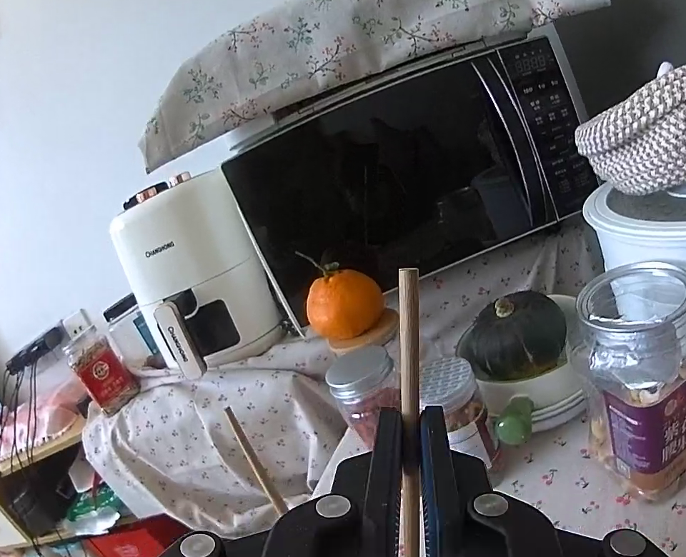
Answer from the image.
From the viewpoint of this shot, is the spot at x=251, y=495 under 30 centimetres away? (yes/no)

No

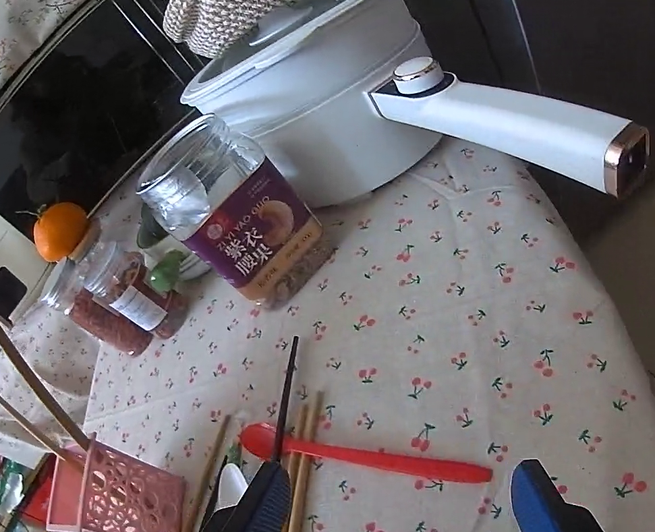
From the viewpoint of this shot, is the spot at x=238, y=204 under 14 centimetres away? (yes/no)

No

